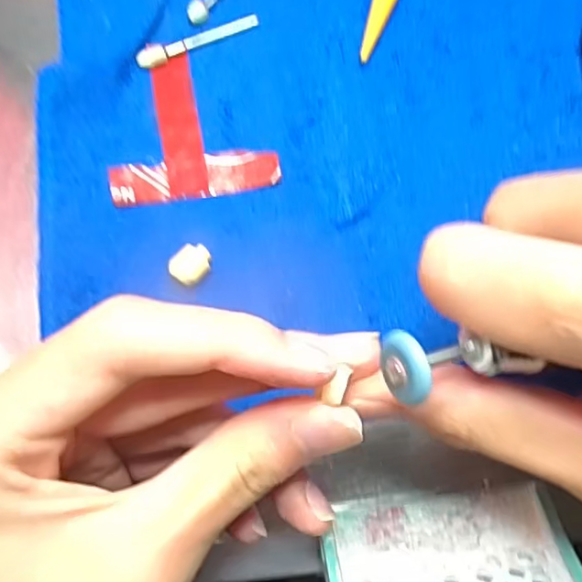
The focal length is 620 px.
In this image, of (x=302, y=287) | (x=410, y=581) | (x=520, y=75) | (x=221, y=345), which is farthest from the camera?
(x=520, y=75)

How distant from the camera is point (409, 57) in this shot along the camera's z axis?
237 millimetres

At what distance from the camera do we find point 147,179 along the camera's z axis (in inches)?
8.69

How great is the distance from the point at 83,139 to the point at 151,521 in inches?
5.63

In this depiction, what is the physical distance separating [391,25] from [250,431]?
17.0 centimetres

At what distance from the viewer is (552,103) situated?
233mm

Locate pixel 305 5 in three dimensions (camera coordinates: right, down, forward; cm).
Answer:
(0.5, -10.6, 24.2)

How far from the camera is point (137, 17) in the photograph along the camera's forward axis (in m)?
0.233

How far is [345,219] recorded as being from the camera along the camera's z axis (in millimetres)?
219

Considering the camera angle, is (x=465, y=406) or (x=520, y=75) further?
(x=520, y=75)

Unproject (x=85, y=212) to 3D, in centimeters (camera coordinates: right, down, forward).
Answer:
(-7.2, -2.7, 21.9)

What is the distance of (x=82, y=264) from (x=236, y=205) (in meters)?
0.057

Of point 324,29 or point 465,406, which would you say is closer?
point 465,406

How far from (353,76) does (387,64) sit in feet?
0.044

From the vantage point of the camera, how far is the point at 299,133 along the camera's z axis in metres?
0.229

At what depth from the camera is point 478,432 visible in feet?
0.446

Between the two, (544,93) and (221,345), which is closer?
(221,345)

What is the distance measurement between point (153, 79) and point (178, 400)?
133 mm

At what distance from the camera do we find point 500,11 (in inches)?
9.56

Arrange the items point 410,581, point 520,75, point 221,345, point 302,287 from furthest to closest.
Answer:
point 520,75 → point 302,287 → point 410,581 → point 221,345

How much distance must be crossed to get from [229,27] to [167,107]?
4.0 cm

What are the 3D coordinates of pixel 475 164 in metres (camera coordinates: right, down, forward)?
(0.066, -0.045, 0.227)

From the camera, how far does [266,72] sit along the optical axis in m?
0.235
